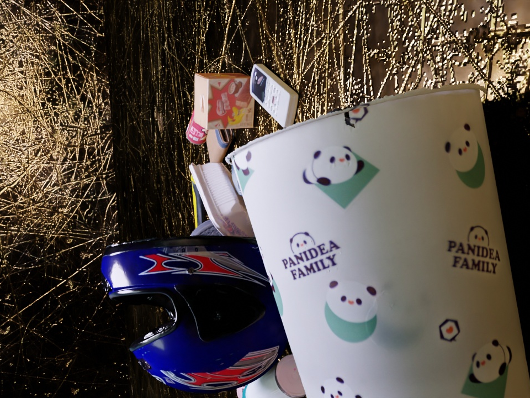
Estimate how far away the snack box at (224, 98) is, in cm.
94.6
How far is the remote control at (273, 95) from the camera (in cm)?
83.8
